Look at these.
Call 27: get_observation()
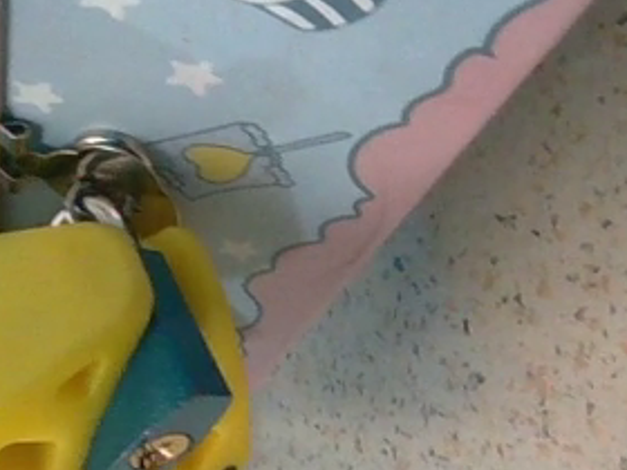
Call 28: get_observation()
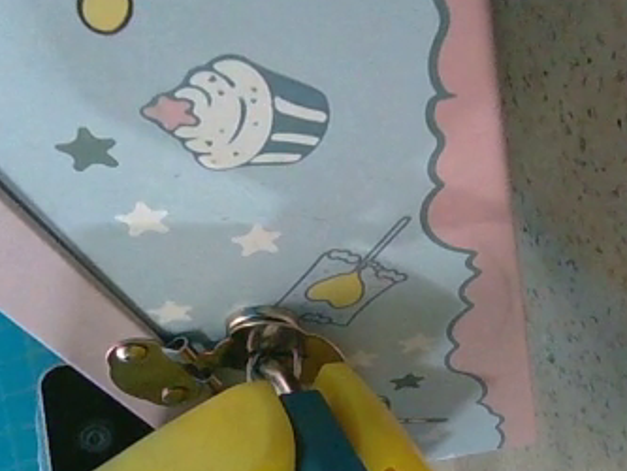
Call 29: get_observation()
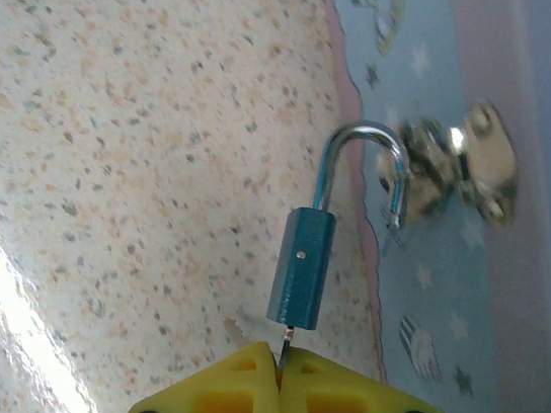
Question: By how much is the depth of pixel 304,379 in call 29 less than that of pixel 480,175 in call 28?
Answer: 2.3 cm

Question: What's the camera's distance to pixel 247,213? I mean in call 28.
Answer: 9.7 cm

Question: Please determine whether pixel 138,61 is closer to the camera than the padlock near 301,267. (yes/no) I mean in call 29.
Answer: no

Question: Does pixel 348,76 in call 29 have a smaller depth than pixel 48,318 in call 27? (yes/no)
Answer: no

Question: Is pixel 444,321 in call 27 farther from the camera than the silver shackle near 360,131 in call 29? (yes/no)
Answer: yes

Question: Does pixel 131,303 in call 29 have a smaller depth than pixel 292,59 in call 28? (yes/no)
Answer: no

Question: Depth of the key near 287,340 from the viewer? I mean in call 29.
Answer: 8.5 cm

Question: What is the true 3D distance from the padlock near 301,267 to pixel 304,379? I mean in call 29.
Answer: 2.1 cm

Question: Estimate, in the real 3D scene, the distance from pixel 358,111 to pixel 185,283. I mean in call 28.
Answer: 3.6 cm

